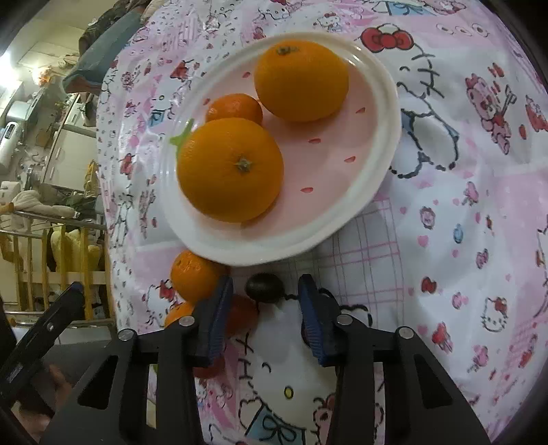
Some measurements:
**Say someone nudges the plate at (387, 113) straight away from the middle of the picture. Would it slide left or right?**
right

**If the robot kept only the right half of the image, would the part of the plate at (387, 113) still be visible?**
yes

